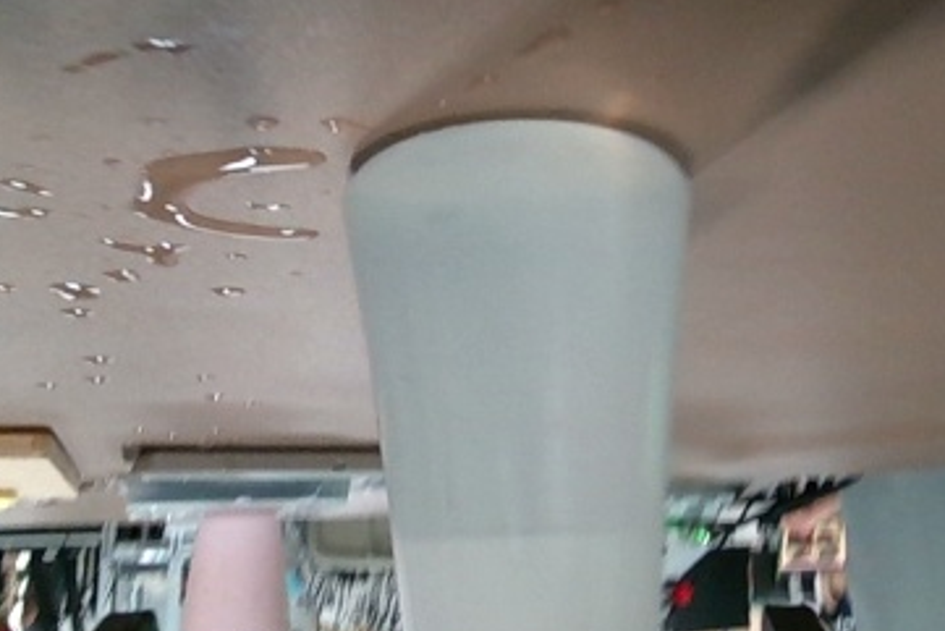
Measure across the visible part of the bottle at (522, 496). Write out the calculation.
Actual span ≈ 5.3 cm
Edge pixels: (391, 496), (663, 496)
Span in the image = 663 − 391 = 272 px
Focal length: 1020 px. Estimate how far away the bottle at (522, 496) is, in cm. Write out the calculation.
Depth = focal length × actual span ÷ span in the image = 1020 × 5.3 ÷ 272 = 19.9 cm
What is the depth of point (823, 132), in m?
0.194
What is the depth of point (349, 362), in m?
0.403
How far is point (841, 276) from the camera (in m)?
0.301
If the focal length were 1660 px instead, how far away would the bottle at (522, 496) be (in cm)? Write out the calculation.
Depth = focal length × actual span ÷ span in the image = 1660 × 5.3 ÷ 272 = 32.3 cm
